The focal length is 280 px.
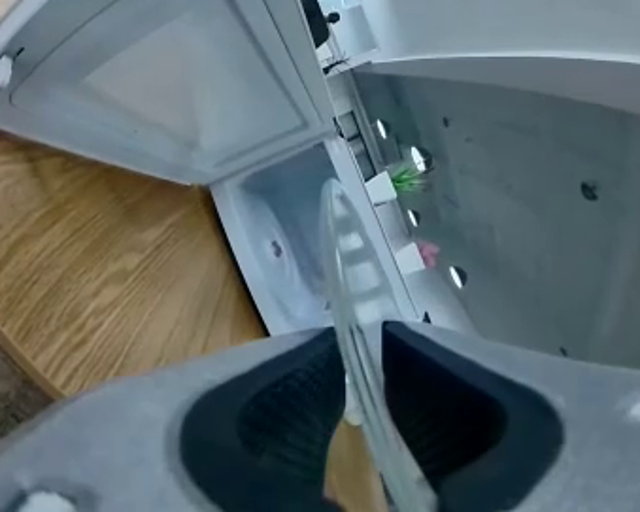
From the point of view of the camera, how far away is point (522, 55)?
105.9 centimetres

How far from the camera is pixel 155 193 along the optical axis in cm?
35.1

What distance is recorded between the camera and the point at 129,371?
9.31 inches

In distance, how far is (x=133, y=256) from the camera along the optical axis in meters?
0.287

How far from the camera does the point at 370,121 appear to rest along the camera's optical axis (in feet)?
20.537

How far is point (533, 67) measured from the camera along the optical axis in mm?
1024

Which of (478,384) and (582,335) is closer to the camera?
(478,384)

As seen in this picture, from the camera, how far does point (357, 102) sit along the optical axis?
6038 mm

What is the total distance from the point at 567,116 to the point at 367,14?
368.6cm

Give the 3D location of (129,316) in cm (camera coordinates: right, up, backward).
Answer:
(-18.1, -6.3, -25.8)

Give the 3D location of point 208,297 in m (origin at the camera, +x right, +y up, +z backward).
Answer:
(-0.153, -0.060, -0.396)

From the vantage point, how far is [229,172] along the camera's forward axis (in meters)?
0.423

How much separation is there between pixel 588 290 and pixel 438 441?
413.4 centimetres

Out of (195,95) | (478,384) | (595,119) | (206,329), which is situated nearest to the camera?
(478,384)

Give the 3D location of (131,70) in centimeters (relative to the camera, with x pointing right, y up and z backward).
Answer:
(-14.6, 12.6, -16.6)

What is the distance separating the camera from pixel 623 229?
5.901ft

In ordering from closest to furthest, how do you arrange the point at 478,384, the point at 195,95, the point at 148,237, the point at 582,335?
the point at 478,384 < the point at 195,95 < the point at 148,237 < the point at 582,335

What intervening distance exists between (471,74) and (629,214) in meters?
1.968

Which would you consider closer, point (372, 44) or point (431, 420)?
point (431, 420)

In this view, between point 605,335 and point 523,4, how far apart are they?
13.567 ft

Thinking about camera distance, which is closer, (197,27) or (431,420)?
(431,420)

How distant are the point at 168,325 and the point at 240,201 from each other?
246 mm

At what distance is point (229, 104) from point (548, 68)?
158.1 cm
